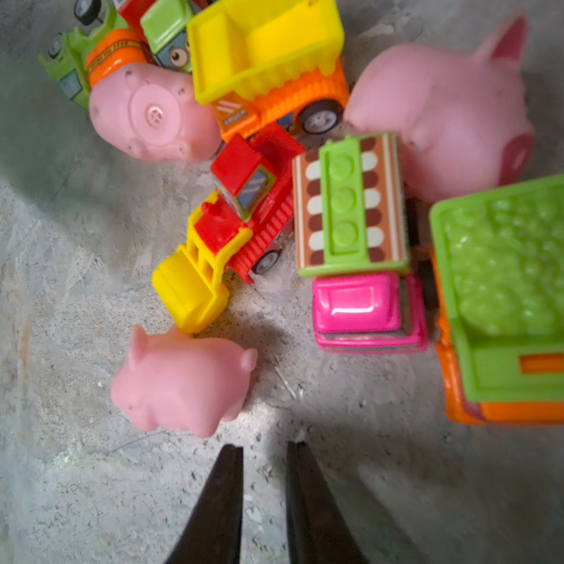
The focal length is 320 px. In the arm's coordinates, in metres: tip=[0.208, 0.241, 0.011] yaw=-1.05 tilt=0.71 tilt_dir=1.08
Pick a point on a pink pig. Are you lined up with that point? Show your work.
Pink pig: at (183, 386)
Spot straight below the gripper: (272, 447)
Gap right in the image ≈ -0.017 m
Gap up in the image ≈ 0.020 m
Image right, in the arm's axes = (cos(yaw), sin(yaw)) = (cos(-1.05), sin(-1.05)) = (0.498, -0.867)
Image up, in the arm's axes = (-sin(yaw), cos(yaw)) = (0.867, 0.498)
Move = gap right · image right + gap up · image up = -0.017 · (0.498, -0.867) + 0.020 · (0.867, 0.498) = (0.009, 0.025) m
Target = tip + move = (0.208, 0.241) + (0.009, 0.025) = (0.217, 0.266) m
Distance to move = √(0.009² + 0.025²) = 0.027 m
Lined up (within 0.02 m)? 0.027 ≥ 0.02, so no
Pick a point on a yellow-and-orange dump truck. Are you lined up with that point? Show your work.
Yellow-and-orange dump truck: at (267, 64)
Spot straight below the gripper: (272, 447)
Gap right in the image ≈ 0.012 m
Gap up in the image ≈ 0.101 m
Image right, in the arm's axes = (cos(yaw), sin(yaw)) = (cos(-1.05), sin(-1.05)) = (0.498, -0.867)
Image up, in the arm's axes = (-sin(yaw), cos(yaw)) = (0.867, 0.498)
Move = gap right · image right + gap up · image up = 0.012 · (0.498, -0.867) + 0.101 · (0.867, 0.498) = (0.094, 0.040) m
Target = tip + move = (0.208, 0.241) + (0.094, 0.040) = (0.302, 0.281) m
Distance to move = √(0.094² + 0.040²) = 0.102 m
Lined up (within 0.02 m)? 0.102 ≥ 0.02, so no
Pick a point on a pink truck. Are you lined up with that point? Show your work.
Pink truck: at (361, 301)
Spot straight below the gripper: (272, 447)
Gap right in the image ≈ 0.033 m
Gap up in the image ≈ 0.042 m
Image right, in the arm's axes = (cos(yaw), sin(yaw)) = (cos(-1.05), sin(-1.05)) = (0.498, -0.867)
Image up, in the arm's axes = (-sin(yaw), cos(yaw)) = (0.867, 0.498)
Move = gap right · image right + gap up · image up = 0.033 · (0.498, -0.867) + 0.042 · (0.867, 0.498) = (0.053, -0.008) m
Target = tip + move = (0.208, 0.241) + (0.053, -0.008) = (0.261, 0.233) m
Distance to move = √(0.053² + (-0.008)²) = 0.054 m
Lined up (within 0.02 m)? 0.054 ≥ 0.02, so no
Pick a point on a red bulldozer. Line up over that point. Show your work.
Red bulldozer: at (248, 215)
Spot straight below the gripper: (272, 447)
Gap right in the image ≈ 0.003 m
Gap up in the image ≈ 0.066 m
Image right, in the arm's axes = (cos(yaw), sin(yaw)) = (cos(-1.05), sin(-1.05)) = (0.498, -0.867)
Image up, in the arm's axes = (-sin(yaw), cos(yaw)) = (0.867, 0.498)
Move = gap right · image right + gap up · image up = 0.003 · (0.498, -0.867) + 0.066 · (0.867, 0.498) = (0.059, 0.030) m
Target = tip + move = (0.208, 0.241) + (0.059, 0.030) = (0.267, 0.271) m
Distance to move = √(0.059² + 0.030²) = 0.066 m
Lined up already (within 0.02 m)? 0.066 ≥ 0.02, so no
